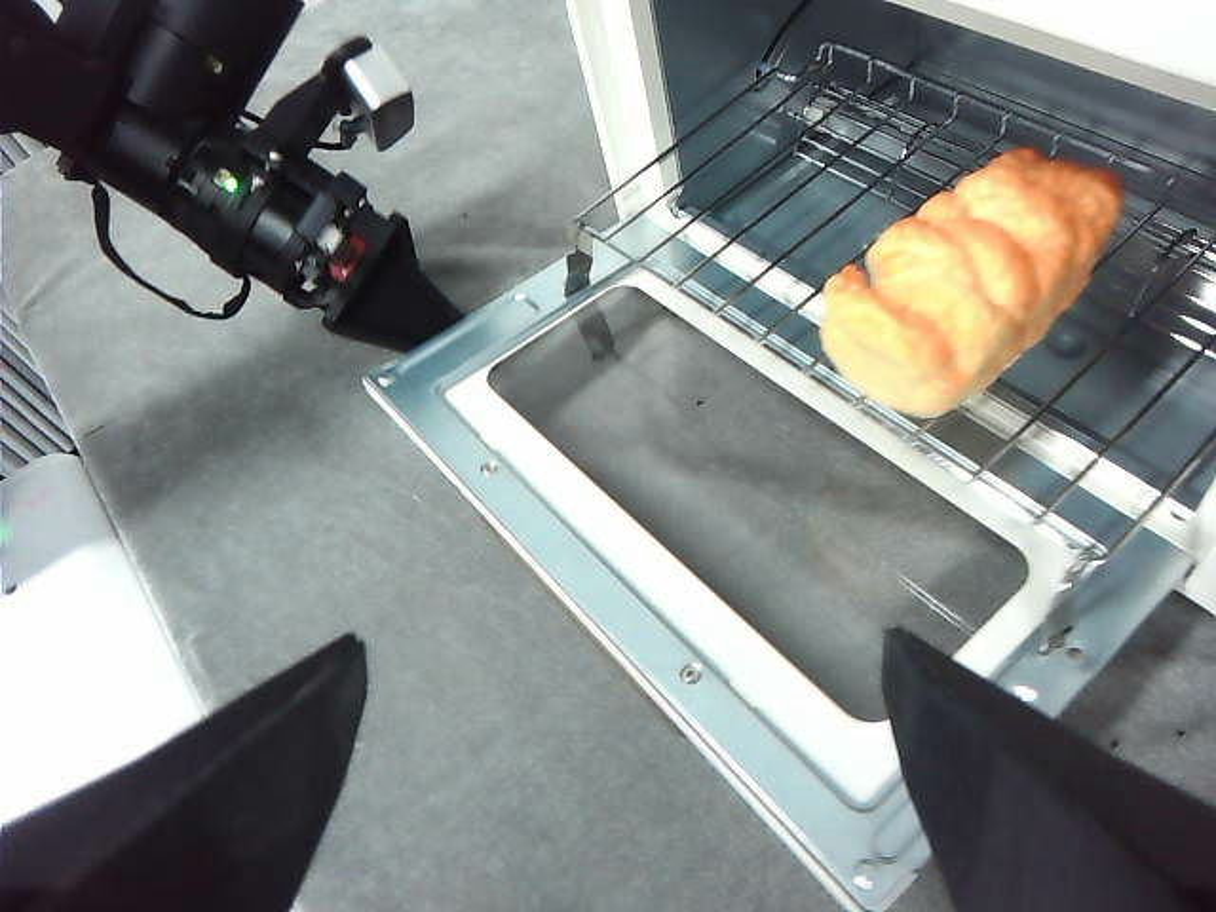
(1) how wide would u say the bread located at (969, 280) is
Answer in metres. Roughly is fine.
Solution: 0.06 metres.
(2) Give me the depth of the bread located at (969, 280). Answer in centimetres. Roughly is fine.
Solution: 26 centimetres.
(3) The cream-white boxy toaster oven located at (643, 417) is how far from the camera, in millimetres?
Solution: 416 millimetres.
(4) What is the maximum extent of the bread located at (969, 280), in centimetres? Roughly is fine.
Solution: 11 centimetres.
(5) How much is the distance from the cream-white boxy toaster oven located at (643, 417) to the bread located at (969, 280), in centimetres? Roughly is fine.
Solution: 18 centimetres.
